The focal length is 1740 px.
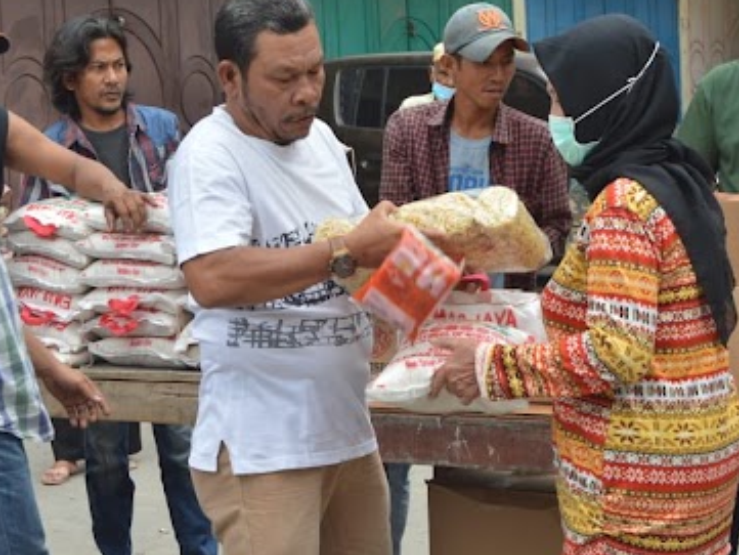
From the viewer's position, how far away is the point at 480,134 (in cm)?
538

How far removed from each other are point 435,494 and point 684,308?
60.2 inches

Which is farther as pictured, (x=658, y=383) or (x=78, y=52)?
(x=78, y=52)

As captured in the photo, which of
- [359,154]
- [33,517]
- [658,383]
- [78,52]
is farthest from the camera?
[359,154]

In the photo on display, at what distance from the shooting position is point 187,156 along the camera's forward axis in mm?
3524

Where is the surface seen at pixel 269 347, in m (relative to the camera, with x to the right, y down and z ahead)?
(-0.20, 0.14, 3.55)

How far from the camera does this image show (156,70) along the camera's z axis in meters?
13.1

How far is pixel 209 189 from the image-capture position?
136 inches

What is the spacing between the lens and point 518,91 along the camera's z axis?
1044 centimetres

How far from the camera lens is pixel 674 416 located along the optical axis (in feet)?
10.4

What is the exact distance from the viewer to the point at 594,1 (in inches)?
731

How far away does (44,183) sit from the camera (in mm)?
5480

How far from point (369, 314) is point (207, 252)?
1.67 ft

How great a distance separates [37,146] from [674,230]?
85.0 inches

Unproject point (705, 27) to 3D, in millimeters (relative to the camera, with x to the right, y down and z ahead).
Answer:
(4017, -2988, 20726)

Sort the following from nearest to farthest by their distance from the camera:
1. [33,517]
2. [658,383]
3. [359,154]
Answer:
[658,383], [33,517], [359,154]

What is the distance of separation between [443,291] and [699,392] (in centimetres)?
52

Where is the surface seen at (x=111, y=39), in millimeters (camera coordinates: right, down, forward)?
(-819, -754, 5548)

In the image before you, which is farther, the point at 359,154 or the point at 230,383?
the point at 359,154

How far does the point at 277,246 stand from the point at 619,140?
755 millimetres

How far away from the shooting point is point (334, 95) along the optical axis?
11363 mm

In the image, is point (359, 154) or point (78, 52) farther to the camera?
point (359, 154)

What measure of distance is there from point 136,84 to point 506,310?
9474 mm
